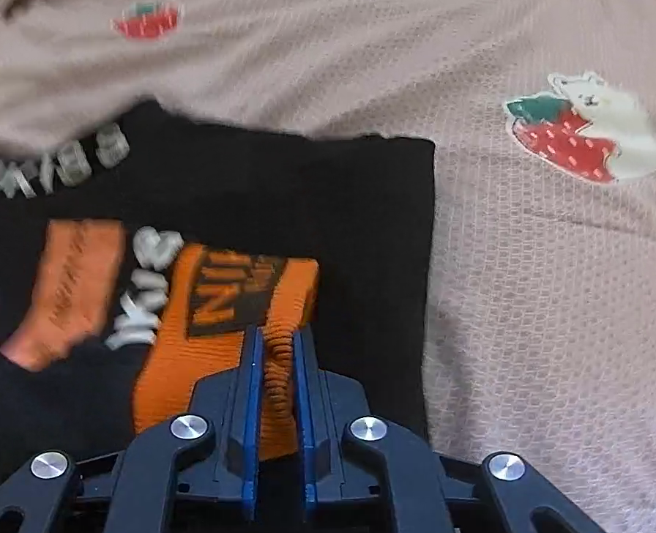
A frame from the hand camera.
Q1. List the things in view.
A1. Gripper, orange ribbed fabric item, salmon sock-shaped piece, black fabric with pale lettering, patterned pale cloth

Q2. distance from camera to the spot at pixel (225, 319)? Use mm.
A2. 144 millimetres.

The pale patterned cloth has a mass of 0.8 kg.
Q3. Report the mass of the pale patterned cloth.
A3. The pale patterned cloth has a mass of 0.8 kg.

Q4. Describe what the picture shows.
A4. A dark gripper with blue-edged fingers reaches over an orange ribbed fabric item on a black piece of fabric with pale lettering, which lies on a pale pinkish cloth decorated with strawberries and a white bear.

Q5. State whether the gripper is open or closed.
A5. The gripper is slightly open, with a narrow gap between its fingers.

